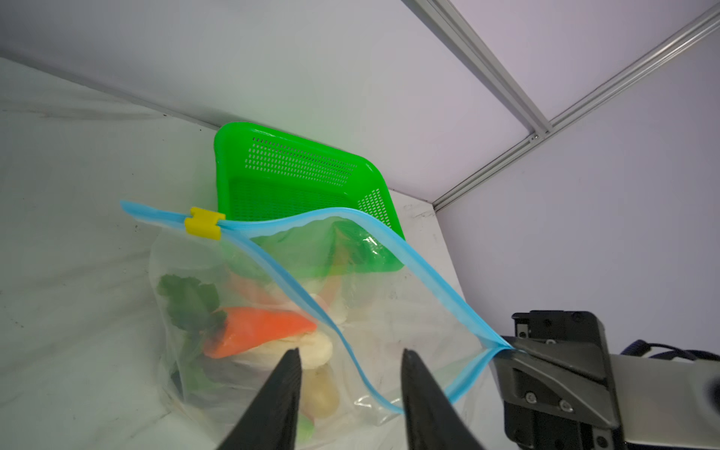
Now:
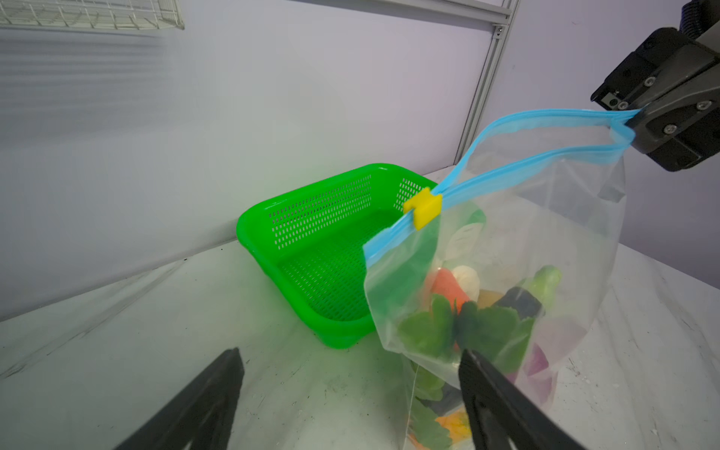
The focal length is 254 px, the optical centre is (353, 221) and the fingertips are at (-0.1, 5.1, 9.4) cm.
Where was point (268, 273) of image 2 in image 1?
[217, 181]
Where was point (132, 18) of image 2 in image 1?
out of view
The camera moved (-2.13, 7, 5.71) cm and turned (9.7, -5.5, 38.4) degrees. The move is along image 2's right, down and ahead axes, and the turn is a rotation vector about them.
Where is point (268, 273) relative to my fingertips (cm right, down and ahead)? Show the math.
Same point in image 1: (217, 181)
Lens distortion: small, but non-square pixels can throw off triangulation
Depth ≈ 30.3 cm
Right of the camera ≈ -10.1 cm
Down from the camera ≈ 5.8 cm
Offset = (right, down, depth) - fingertips = (-10.1, 5.8, 30.3) - (-0.1, 5.1, 9.4) = (-10.0, 0.7, 20.9) cm
Would closing now pinch that exact spot? no
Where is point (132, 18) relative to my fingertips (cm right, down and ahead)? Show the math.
Same point in image 1: out of view, so can't triangulate
Depth ≈ 18.4 cm
Right of the camera ≈ -16.0 cm
Down from the camera ≈ -13.8 cm
Offset = (right, down, depth) - fingertips = (-16.0, -13.8, 18.4) - (-0.1, 5.1, 9.4) = (-15.9, -18.9, 9.0) cm
Would closing now pinch that exact spot? no
